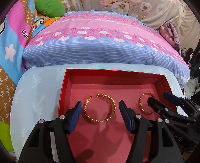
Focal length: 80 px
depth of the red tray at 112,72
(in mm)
The z-distance from the camera to the red tray at 112,72 is 143 mm.
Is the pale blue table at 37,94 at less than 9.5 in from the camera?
yes
